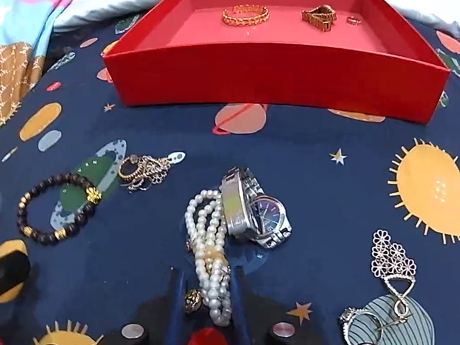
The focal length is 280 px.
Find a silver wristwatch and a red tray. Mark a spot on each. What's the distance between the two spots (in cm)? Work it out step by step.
Silver wristwatch: pixel (254, 213), depth ≈ 12.9 cm
Red tray: pixel (274, 78), depth ≈ 16.1 cm
Difference across the image ≈ 8.9 cm
Depth difference = 16.1 − 12.9 = 3.2 cm
Distance = √(difference across the image² + depth difference²) = √(8.9² + 3.2²) = 9.5 cm
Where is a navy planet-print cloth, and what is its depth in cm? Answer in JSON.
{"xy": [319, 131], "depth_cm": 16.4}
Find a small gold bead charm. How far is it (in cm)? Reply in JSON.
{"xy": [193, 300], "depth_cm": 12.4}
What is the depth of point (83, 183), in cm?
17.1
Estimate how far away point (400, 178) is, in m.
0.14
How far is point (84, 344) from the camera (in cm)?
12.0
